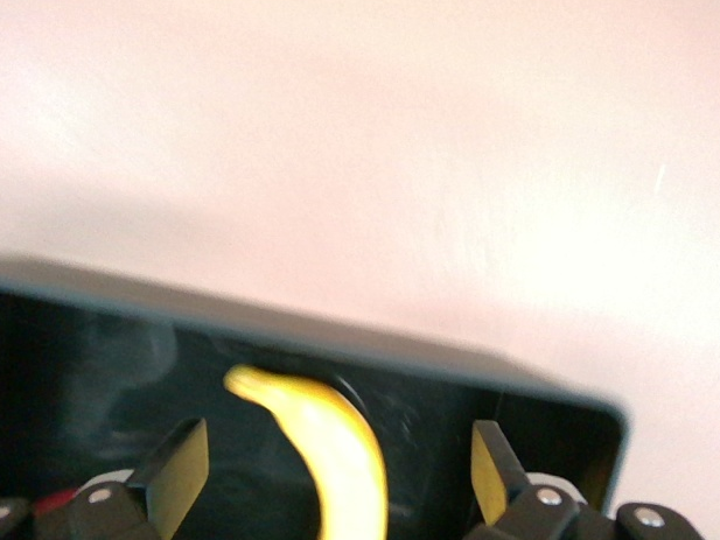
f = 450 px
(1) Could you estimate how far pixel 83,433 is from the camera? Reply in plain English.
Solution: Close to 26.3 centimetres.
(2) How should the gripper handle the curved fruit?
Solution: Close the jaws gently around its middle so that it doesn't get squashed or slip.
(3) Let me know the depth of the yellow banana located at 338,462. Reply in plain English.
Solution: Roughly 24.7 centimetres from the viewpoint.
(4) Measure how far the yellow banana located at 338,462 and pixel 148,140 are from each other. Reply in plain English.
Solution: roughly 20.7 centimetres
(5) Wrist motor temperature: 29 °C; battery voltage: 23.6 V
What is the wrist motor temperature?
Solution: 29 °C
(6) Find the depth of the box located at 342,341. Reply in plain English.
Solution: It's roughly 27.1 centimetres from the lens.
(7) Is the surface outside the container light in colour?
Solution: Yes, it's pale pink.
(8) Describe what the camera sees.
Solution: A yellow banana lies in a black container on a pale pinkish surface. The two jaws of a gripper reach in from the bottom edge, one on each side of the banana. A bit of something red shows at the lower left.
